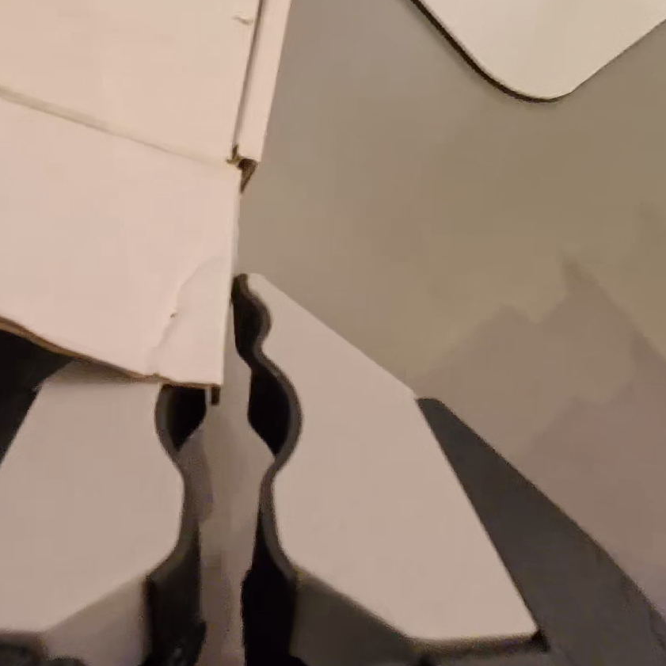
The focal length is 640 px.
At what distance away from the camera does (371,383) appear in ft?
0.331

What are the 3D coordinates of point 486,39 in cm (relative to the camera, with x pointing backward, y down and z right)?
(-25.3, -11.0, 5.4)

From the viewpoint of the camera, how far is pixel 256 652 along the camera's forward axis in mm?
145

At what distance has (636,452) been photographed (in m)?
0.217

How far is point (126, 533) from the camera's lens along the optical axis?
7.1 centimetres

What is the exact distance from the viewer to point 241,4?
0.453 feet

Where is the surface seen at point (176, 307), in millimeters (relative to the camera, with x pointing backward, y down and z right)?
(-103, -4, -27)

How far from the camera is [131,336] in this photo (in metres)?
0.096

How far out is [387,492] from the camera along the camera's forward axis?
0.269ft

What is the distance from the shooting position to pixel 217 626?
0.472 ft

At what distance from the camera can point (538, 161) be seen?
246 mm
